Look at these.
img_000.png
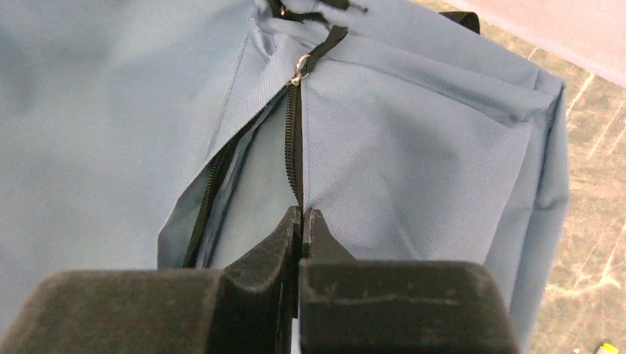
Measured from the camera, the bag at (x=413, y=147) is 20 centimetres away.
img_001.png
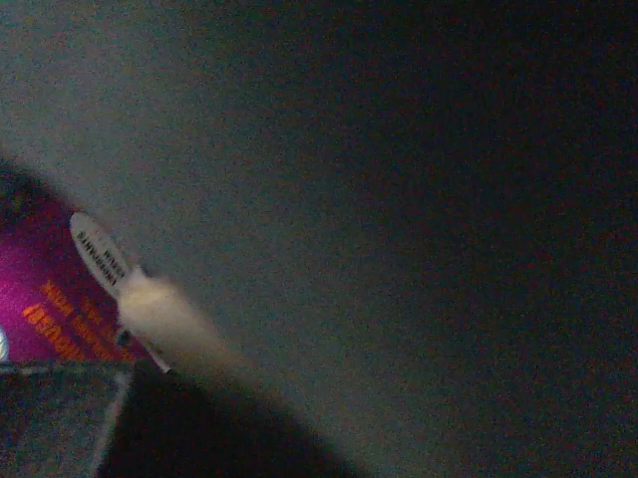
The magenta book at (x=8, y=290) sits 14 centimetres from the camera.
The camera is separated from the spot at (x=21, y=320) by 14 centimetres.
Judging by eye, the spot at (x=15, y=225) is 14 centimetres from the camera.
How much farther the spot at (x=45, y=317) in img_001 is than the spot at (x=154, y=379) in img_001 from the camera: 11 centimetres.
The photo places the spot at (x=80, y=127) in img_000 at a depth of 21 centimetres.
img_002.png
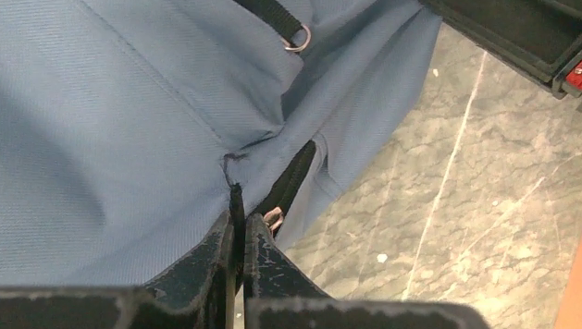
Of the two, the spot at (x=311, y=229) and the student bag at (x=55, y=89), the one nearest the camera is the student bag at (x=55, y=89).
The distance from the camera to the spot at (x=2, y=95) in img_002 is 16 centimetres.
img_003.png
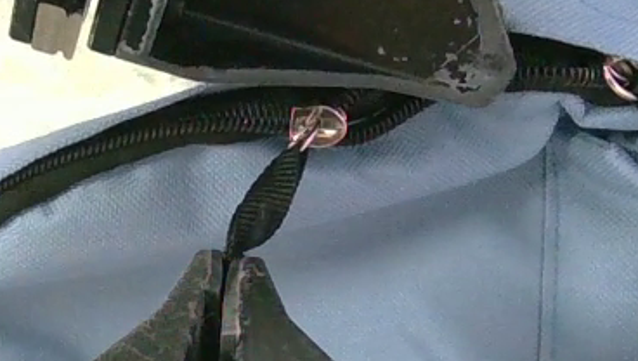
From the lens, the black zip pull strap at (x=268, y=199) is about 16 centimetres away.
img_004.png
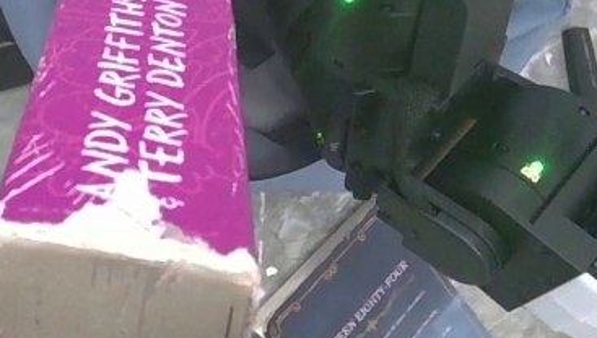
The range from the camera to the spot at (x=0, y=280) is 6 centimetres.
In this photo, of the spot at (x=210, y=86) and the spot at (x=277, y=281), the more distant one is the spot at (x=277, y=281).
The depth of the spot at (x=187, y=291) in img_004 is 6 centimetres.
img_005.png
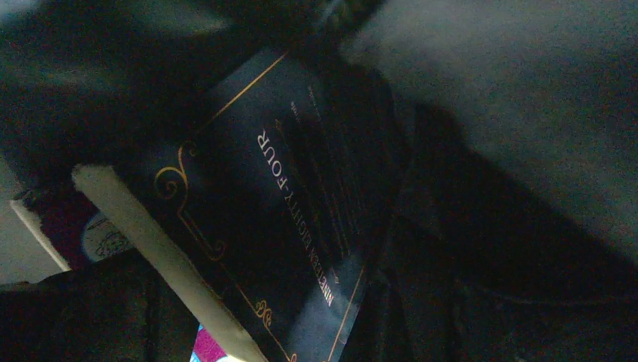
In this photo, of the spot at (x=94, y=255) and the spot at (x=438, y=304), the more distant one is the spot at (x=94, y=255).
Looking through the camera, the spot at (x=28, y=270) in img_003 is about 16 centimetres away.
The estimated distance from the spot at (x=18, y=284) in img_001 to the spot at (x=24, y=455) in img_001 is 13 centimetres.
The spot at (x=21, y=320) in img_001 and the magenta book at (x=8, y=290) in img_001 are 1 centimetre apart.
